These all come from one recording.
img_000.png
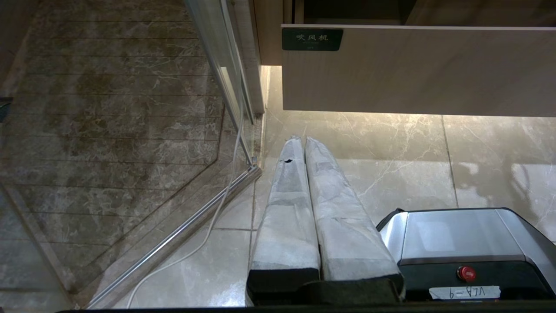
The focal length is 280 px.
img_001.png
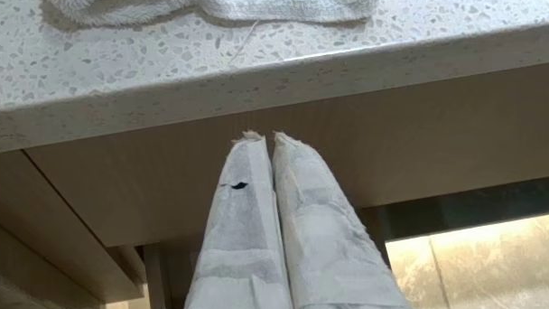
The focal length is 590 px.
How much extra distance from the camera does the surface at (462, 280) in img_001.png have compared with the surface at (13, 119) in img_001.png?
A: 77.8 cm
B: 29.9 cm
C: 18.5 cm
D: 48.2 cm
A

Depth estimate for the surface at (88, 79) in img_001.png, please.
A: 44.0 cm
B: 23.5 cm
B

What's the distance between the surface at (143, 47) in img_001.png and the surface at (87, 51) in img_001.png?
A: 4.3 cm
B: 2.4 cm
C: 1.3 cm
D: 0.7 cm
B

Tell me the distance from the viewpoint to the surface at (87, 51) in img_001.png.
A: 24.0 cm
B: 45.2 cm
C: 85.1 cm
A

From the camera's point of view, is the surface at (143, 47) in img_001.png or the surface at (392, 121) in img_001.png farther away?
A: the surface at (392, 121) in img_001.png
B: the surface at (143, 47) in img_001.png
A

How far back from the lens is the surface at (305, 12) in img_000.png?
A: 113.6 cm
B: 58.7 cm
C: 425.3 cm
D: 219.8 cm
B

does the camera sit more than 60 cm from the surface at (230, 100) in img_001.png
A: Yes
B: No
B

